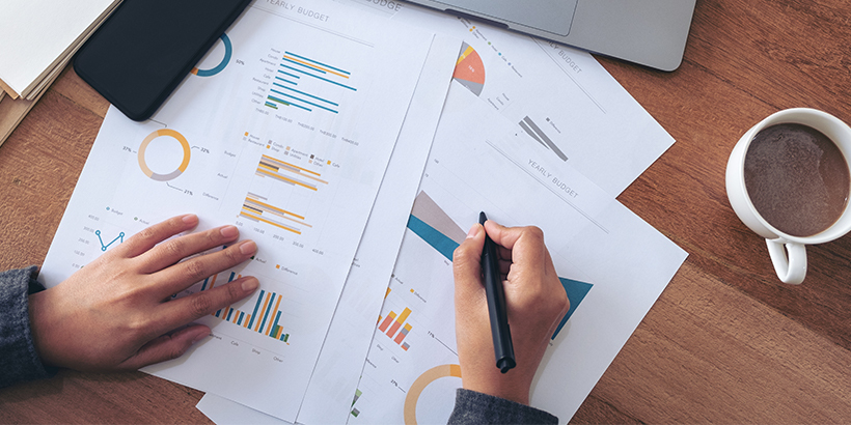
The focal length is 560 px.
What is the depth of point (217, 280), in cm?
47.4
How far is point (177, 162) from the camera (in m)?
0.480
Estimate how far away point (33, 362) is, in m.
0.437
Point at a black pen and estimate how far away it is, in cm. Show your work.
Pixel: (497, 305)
Edges: (483, 211), (505, 371)
Size in the image = √((505 − 483)² + (371 − 211)²) = 162 px
True size ≈ 12.2 cm
Depth = focal length × true size ÷ size in the image = 560 × 12.2 ÷ 162 = 42.2 cm
